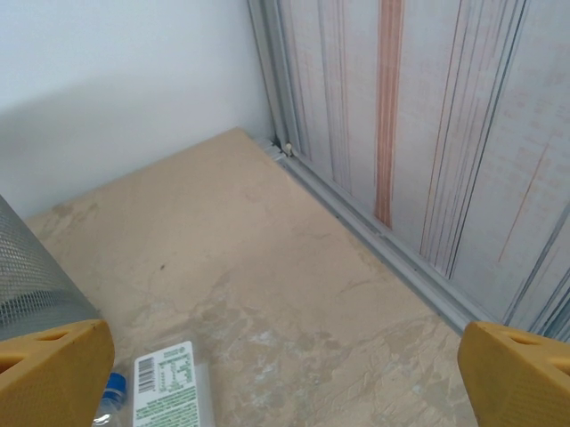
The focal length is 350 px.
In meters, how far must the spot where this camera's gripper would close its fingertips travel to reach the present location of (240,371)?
0.266

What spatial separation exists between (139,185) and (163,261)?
7.64 inches

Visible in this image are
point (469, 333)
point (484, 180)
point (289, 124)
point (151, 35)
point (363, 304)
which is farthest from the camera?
point (289, 124)

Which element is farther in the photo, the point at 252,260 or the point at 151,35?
the point at 151,35

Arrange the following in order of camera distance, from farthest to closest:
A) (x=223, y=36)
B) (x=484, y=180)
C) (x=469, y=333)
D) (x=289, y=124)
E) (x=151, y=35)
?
(x=289, y=124) → (x=223, y=36) → (x=151, y=35) → (x=484, y=180) → (x=469, y=333)

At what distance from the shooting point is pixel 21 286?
0.260m

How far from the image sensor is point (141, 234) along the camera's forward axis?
493mm

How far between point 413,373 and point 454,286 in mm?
145

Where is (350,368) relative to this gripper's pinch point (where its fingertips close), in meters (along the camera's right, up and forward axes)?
(0.060, -0.108, 0.220)

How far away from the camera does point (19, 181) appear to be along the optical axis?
55.0 cm

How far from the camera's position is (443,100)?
30.6 centimetres

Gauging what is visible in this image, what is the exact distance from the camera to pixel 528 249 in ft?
0.968

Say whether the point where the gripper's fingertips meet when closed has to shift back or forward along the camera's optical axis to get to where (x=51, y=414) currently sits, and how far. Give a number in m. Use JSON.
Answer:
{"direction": "back", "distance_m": 0.022}

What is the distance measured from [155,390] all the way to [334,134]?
386mm

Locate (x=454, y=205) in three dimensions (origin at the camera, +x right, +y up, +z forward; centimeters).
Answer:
(17.2, 0.6, 35.0)

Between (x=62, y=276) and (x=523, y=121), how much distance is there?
0.412m

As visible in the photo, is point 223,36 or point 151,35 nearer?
point 151,35

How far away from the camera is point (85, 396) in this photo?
0.083 metres

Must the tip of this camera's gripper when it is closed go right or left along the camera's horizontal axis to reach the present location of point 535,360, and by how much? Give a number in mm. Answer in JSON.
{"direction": "right", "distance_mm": 49}

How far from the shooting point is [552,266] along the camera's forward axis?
281mm

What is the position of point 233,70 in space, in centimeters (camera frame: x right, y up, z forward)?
(-8.6, 24.6, 61.2)

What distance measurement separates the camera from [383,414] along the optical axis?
28.3cm

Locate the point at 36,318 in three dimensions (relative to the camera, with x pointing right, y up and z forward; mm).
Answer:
(-192, -83, 272)

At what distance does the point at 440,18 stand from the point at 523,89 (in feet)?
0.283

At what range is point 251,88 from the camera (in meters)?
0.645

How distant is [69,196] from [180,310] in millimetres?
354

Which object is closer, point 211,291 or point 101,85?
point 211,291
